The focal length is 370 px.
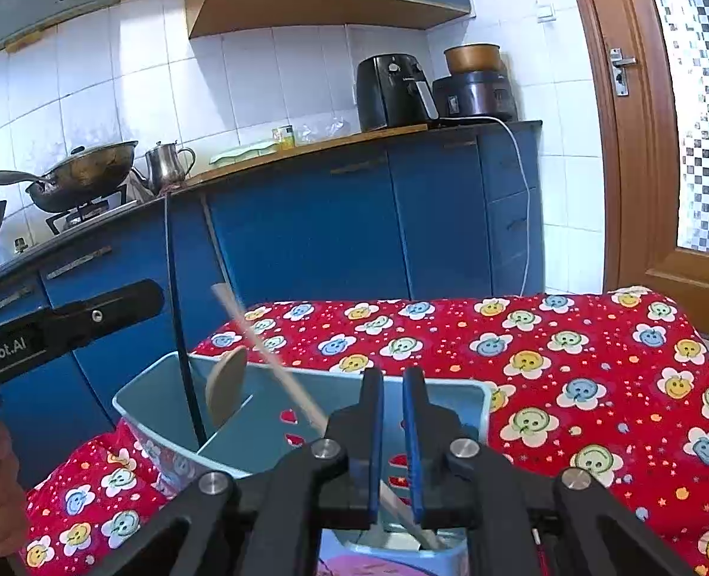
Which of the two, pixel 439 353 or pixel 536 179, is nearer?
pixel 439 353

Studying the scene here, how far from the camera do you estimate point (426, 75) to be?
1477 mm

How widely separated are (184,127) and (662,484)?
1.323 metres

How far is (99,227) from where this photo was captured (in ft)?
1.831

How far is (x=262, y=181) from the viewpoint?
723mm

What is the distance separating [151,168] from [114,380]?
63.3cm

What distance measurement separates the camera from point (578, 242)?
126.8cm

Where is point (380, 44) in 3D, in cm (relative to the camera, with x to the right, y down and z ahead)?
(8.8, -104.5, 132.1)

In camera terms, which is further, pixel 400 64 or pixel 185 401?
pixel 400 64

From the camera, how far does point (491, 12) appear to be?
3.682 feet

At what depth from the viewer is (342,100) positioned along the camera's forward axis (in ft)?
4.276

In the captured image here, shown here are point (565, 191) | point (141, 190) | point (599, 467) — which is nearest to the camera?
point (599, 467)

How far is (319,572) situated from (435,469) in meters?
0.117

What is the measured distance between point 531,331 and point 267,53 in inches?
50.34

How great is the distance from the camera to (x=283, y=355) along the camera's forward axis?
15.36 inches

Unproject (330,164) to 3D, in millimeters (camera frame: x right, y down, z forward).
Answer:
(-58, -279, 799)

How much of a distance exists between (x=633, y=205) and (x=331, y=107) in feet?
3.903

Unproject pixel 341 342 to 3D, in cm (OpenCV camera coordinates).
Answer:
(-1.5, 5.8, 38.7)

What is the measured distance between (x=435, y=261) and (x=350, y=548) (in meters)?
0.992

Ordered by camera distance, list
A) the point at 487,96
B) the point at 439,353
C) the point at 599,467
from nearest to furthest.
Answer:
1. the point at 599,467
2. the point at 439,353
3. the point at 487,96

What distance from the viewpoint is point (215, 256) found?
70.9cm

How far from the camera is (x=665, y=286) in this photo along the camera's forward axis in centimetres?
97.3

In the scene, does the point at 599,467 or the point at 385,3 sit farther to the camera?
the point at 385,3
